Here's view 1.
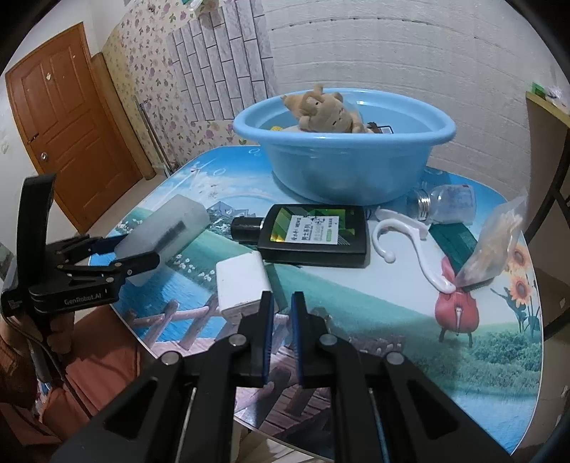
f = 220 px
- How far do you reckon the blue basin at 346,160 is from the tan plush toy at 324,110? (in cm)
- Roughly 6.2 centimetres in a straight line.
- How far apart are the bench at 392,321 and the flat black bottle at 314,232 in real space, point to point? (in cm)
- The distance is about 9.3 centimetres.
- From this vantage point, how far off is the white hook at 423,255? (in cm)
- It's about 15.9 centimetres away.
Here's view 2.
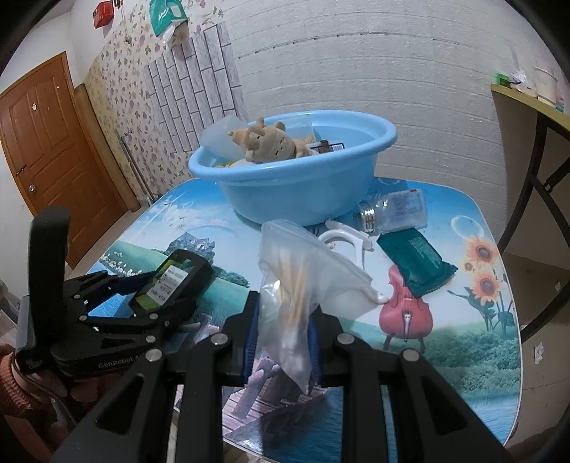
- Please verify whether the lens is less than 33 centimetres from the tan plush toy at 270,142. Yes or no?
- yes
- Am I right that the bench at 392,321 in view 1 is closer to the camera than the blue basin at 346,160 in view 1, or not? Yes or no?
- yes
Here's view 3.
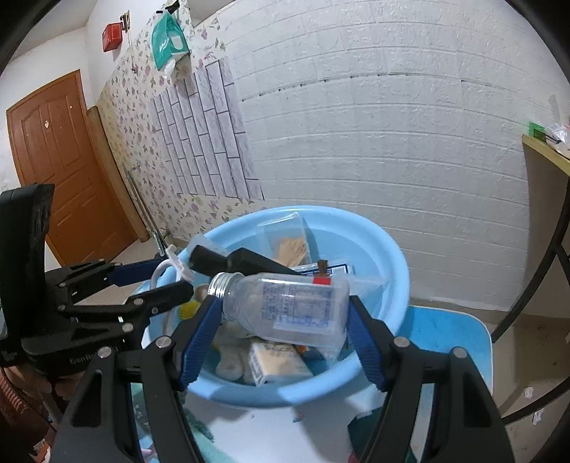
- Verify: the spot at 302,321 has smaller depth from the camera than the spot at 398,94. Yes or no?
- yes
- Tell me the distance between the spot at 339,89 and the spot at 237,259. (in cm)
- Roughly 54.2 centimetres in a straight line.
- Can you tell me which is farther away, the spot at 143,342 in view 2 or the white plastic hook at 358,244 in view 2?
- The white plastic hook at 358,244 in view 2 is further.
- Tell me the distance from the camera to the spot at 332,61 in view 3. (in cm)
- Close to 42.3 centimetres.
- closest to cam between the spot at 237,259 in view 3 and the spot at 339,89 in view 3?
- The closer one is the spot at 237,259 in view 3.
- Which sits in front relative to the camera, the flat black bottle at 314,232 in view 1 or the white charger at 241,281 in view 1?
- The white charger, it seems.
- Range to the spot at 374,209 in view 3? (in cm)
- 63.6 centimetres.
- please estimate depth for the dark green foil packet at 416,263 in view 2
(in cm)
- About 16.8 centimetres from the camera.
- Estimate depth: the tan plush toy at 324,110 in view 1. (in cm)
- The camera is 17.6 centimetres from the tan plush toy at 324,110 in view 1.
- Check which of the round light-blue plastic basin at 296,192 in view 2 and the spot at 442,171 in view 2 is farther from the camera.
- The spot at 442,171 in view 2 is farther.
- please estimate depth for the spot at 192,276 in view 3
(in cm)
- It's 18.5 centimetres away.
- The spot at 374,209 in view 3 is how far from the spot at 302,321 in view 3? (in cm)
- About 61.4 centimetres, straight-line.
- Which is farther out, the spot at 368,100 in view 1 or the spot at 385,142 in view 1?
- The spot at 368,100 in view 1 is the more distant one.
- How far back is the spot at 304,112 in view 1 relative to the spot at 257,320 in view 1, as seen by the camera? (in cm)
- by 8.6 centimetres
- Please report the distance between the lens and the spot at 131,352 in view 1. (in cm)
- Around 14.6 centimetres.
